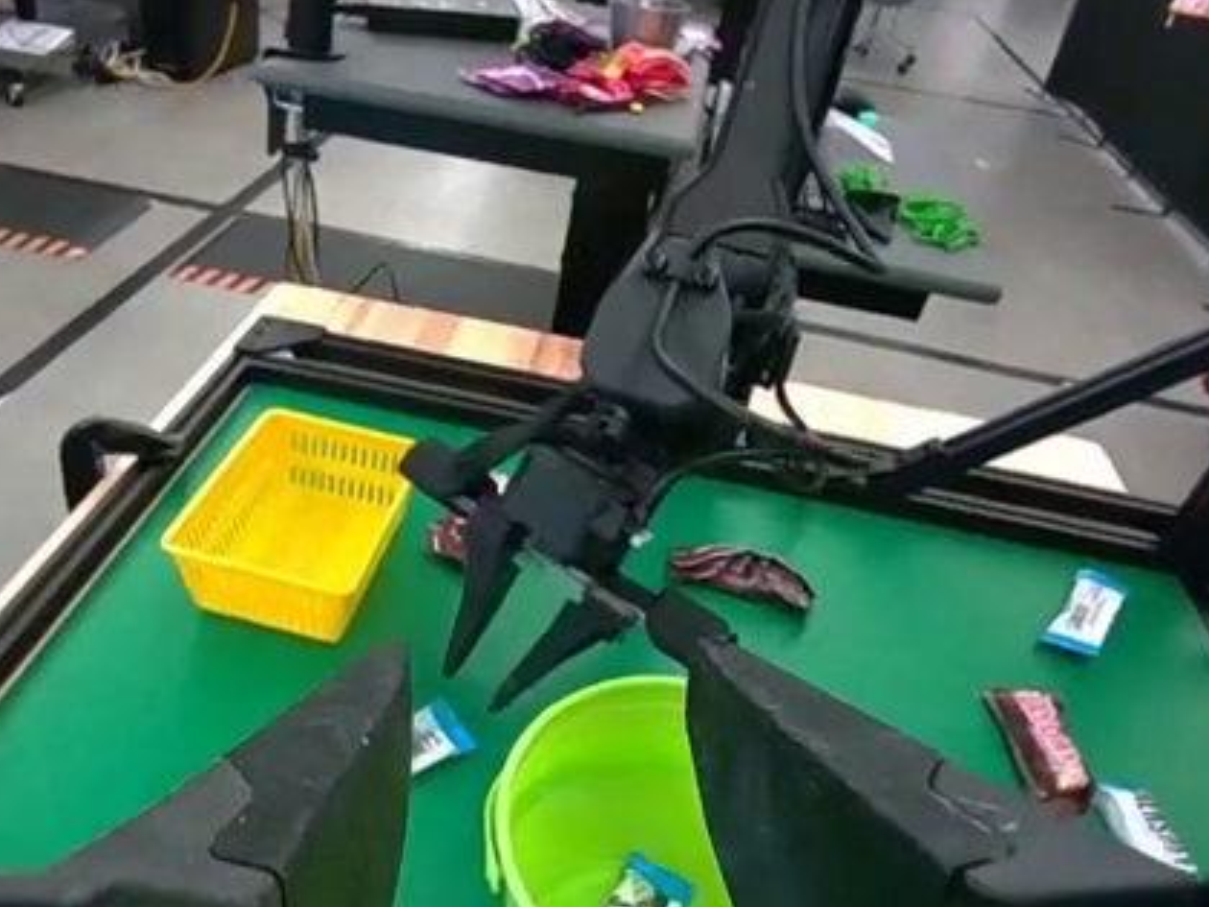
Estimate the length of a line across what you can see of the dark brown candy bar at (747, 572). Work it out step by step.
Actual size ≈ 9.2 cm
Edge pixels: (672, 554), (812, 589)
Apparent size = √((812 - 672)² + (589 - 554)²) = 144 px
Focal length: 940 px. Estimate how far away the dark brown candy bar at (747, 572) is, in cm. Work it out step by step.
Depth = focal length × actual size / apparent size = 940 × 9.2 / 144 = 60.1 cm
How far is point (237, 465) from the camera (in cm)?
58.6
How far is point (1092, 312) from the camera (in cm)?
321.2
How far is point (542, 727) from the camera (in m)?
0.369
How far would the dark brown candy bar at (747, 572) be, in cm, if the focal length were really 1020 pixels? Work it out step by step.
Depth = focal length × actual size / apparent size = 1020 × 9.2 / 144 = 65.2 cm
